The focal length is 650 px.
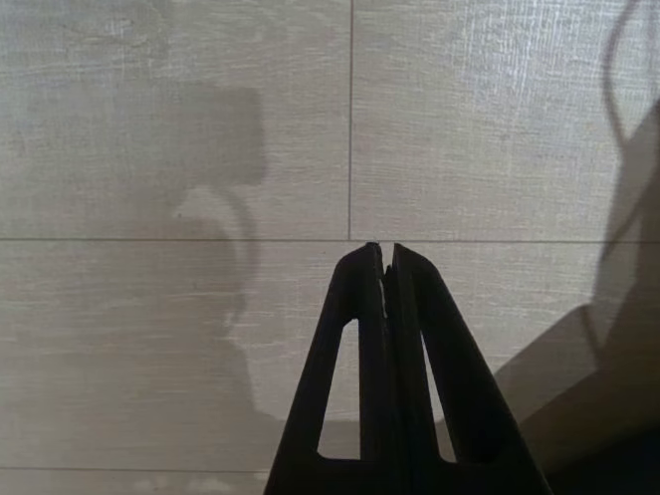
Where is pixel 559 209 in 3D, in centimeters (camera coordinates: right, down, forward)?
(15.4, -2.5, 43.7)

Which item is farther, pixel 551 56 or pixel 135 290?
pixel 135 290

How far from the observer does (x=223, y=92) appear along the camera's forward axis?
1.363ft

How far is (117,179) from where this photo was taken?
0.435 metres

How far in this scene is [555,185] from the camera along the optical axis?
0.432m

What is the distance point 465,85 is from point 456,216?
85mm

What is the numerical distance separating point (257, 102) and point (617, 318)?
294mm

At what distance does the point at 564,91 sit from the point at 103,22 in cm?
28.8

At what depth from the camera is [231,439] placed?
0.499 metres

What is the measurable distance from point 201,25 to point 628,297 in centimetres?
34.1

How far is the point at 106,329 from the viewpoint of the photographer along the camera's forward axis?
0.470 meters

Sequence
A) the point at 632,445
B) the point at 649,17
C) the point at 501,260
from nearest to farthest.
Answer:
the point at 649,17 < the point at 501,260 < the point at 632,445

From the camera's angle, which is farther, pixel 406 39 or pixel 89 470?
pixel 89 470

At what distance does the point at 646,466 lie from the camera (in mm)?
457

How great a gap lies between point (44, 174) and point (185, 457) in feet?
0.786

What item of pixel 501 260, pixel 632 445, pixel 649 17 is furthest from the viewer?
pixel 632 445

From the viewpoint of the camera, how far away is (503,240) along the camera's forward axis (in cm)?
44.4

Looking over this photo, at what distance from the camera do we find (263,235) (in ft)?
1.461

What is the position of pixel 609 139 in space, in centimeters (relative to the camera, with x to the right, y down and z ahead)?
(18.0, -6.9, 42.2)

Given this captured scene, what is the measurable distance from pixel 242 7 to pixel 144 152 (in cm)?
11.1

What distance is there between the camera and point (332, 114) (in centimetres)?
41.9

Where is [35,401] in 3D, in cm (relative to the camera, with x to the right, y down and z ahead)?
(-22.9, 12.0, 49.2)

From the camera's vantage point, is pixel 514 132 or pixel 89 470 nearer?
pixel 514 132
